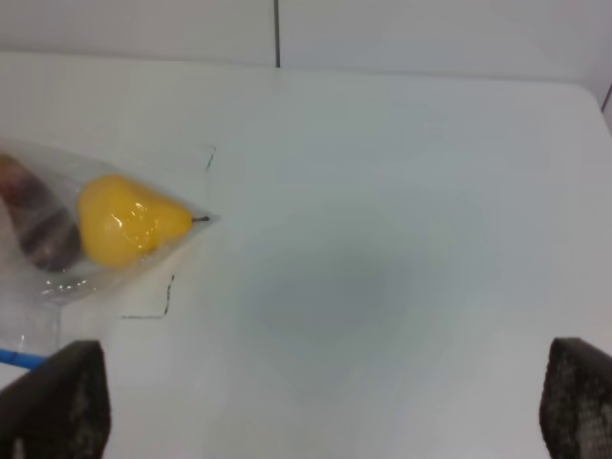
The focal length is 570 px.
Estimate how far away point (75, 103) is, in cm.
67.3
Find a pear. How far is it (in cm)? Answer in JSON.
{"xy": [125, 220], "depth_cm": 47.3}
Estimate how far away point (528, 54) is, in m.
0.667
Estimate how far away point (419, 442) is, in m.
0.389
